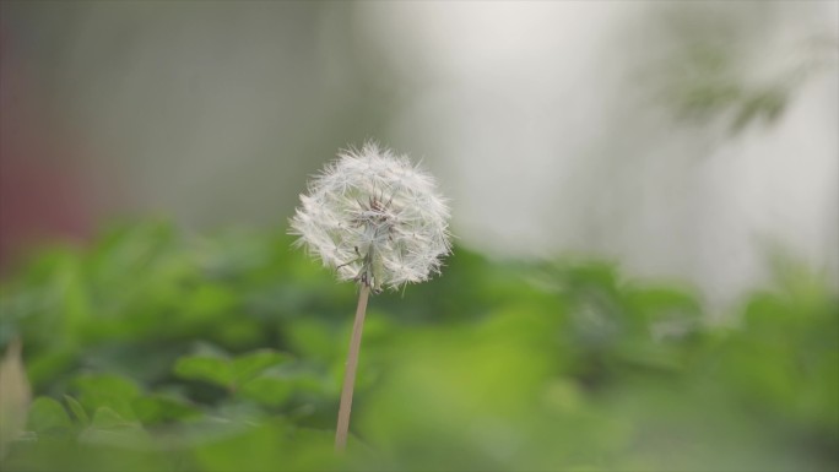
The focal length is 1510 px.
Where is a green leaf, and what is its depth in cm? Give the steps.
Location: (227, 367)
Opposite edges: (174, 372), (288, 357)
Apparent span = sqrt((288 - 174)^2 + (372 - 357)^2) = 115 px
True span ≈ 3.8 cm
Distance = focal length * true span / apparent span = 1510 * 3.8 / 115 = 49.9 cm
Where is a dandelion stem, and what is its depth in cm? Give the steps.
Location: (351, 372)
Opposite edges: (337, 451), (364, 283)
Apparent span = sqrt((364 - 337)^2 + (451 - 283)^2) = 170 px
True span ≈ 4.4 cm
Distance = focal length * true span / apparent span = 1510 * 4.4 / 170 = 39.1 cm
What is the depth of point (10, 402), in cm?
38.1
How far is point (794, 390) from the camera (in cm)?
54.2
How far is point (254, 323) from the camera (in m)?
0.657
